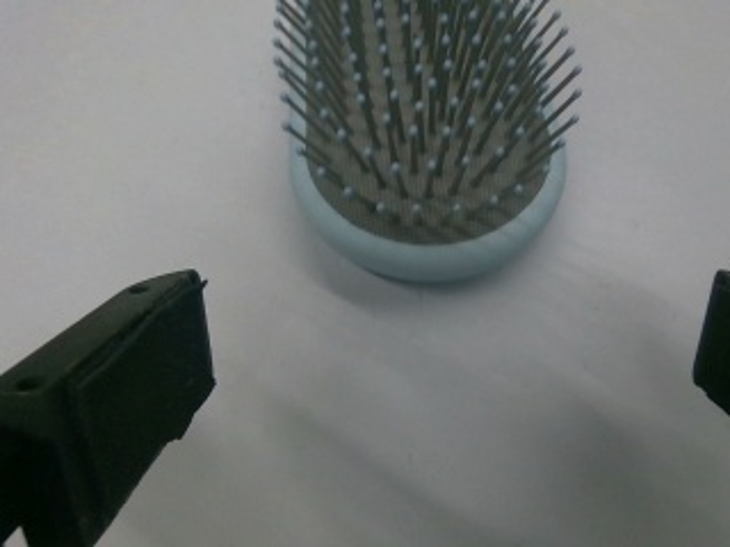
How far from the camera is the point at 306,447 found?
0.365ft

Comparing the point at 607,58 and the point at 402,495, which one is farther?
the point at 607,58

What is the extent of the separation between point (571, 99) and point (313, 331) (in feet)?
0.329

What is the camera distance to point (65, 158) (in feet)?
0.509

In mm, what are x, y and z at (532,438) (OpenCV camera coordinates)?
(37, 37, 107)

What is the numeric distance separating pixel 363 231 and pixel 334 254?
2.3cm

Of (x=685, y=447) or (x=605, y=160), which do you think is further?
(x=605, y=160)

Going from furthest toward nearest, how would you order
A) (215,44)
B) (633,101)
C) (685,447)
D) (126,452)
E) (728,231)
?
(215,44), (633,101), (728,231), (685,447), (126,452)

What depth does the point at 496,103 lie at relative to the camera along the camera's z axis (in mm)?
108

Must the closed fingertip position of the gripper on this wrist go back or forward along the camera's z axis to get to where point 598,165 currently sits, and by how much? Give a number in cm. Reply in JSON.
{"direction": "forward", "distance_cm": 2.7}

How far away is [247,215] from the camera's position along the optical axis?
141 millimetres

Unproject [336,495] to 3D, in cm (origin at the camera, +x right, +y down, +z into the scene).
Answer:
(-0.6, 4.7, 10.6)

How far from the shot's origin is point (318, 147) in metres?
0.114

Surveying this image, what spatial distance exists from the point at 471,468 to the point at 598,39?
5.73 inches

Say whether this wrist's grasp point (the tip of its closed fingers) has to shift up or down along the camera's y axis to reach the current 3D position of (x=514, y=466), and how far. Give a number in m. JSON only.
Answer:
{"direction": "down", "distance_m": 0.035}

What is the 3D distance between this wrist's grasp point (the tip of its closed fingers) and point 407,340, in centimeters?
1.6

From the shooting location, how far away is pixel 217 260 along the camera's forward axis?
0.135 metres

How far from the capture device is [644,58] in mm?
156

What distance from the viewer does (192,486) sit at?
0.110m

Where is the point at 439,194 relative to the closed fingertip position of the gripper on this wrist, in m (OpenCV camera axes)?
(-0.002, -0.024, -0.002)

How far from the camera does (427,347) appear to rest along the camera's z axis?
0.119m

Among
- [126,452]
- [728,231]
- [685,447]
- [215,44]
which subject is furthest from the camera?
[215,44]

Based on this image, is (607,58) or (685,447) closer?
(685,447)

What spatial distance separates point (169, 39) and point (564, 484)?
18.2cm

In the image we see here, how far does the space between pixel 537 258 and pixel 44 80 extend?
0.167 m

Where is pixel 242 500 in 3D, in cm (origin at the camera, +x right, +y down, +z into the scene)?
(-2.6, 4.8, 10.8)

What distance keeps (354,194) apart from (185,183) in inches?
2.45
